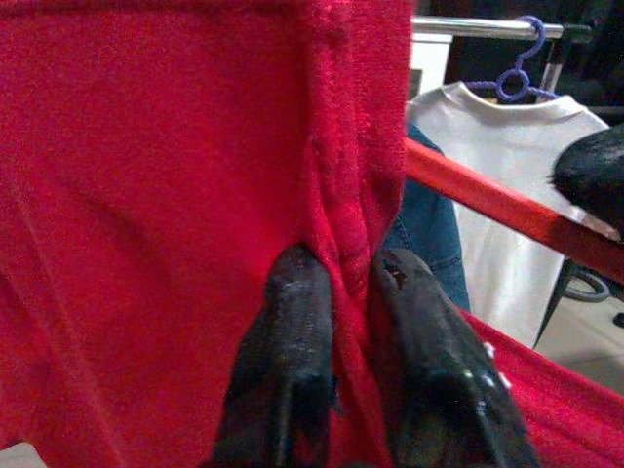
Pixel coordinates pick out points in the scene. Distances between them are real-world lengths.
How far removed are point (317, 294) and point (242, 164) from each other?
0.147 feet

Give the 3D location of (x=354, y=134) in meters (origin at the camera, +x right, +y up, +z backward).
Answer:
(0.008, 0.020, -0.080)

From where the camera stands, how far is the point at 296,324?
6.5 centimetres

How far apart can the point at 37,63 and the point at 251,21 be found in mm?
68

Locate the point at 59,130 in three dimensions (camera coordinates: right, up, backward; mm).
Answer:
(-75, 31, -116)

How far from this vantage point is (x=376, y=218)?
0.086m

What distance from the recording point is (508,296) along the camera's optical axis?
61.5 cm

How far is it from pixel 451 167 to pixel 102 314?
0.422 feet

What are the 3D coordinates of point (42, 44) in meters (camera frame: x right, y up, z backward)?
(-0.070, 0.049, -0.101)

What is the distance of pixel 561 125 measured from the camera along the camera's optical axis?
495 millimetres

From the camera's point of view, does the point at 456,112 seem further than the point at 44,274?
Yes

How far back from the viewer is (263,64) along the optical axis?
8.3 cm

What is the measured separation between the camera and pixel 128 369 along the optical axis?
16.3 cm

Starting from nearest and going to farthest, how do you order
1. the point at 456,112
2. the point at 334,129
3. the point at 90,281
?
the point at 334,129 → the point at 90,281 → the point at 456,112

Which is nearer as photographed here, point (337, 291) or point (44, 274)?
point (337, 291)

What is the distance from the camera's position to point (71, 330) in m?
0.154

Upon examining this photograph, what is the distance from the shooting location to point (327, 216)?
0.271 ft

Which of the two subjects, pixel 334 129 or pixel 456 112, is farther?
pixel 456 112

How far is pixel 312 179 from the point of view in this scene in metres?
0.081

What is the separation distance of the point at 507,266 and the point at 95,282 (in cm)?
58.4

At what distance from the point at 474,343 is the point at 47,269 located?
14.6cm

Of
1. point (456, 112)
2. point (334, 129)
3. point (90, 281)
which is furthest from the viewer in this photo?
point (456, 112)
